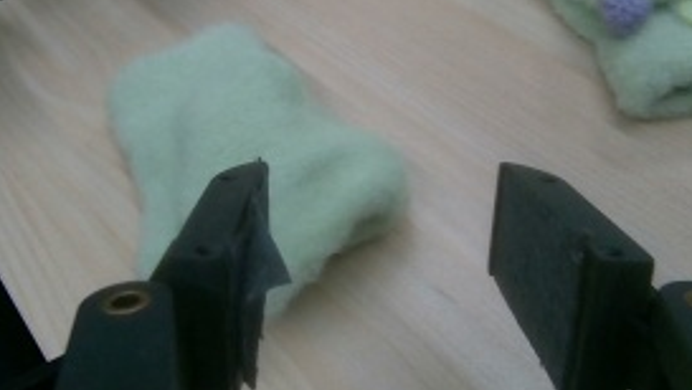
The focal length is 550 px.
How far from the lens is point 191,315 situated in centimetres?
7.1

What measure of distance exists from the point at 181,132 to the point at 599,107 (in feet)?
0.45

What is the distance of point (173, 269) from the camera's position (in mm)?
71

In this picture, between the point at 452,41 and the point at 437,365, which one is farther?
the point at 452,41

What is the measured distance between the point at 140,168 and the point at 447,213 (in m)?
0.10

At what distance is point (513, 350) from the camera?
5.79 inches

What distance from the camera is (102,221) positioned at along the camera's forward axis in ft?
0.61

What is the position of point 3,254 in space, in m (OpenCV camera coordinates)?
(-0.116, 0.020, 0.184)

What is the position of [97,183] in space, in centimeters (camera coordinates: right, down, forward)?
(-8.9, -0.4, 19.4)

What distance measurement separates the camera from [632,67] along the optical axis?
0.17 metres

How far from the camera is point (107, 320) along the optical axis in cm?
6.4

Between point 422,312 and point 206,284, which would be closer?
point 206,284

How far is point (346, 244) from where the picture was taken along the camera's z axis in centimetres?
16.1

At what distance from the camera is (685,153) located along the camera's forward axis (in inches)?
6.70

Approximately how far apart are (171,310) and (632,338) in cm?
5.9

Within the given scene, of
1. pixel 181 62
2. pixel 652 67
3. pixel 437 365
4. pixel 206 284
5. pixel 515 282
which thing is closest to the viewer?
pixel 206 284

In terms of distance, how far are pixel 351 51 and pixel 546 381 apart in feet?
0.43

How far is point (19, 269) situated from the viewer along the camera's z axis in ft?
0.59

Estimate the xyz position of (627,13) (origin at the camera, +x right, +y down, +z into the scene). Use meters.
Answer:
(0.089, -0.058, 0.174)

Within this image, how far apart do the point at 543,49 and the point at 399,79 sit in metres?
0.05

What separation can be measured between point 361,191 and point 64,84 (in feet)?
0.48

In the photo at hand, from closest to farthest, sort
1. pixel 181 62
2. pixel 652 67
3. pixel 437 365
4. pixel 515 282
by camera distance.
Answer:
1. pixel 515 282
2. pixel 437 365
3. pixel 652 67
4. pixel 181 62

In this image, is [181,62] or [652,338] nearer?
[652,338]
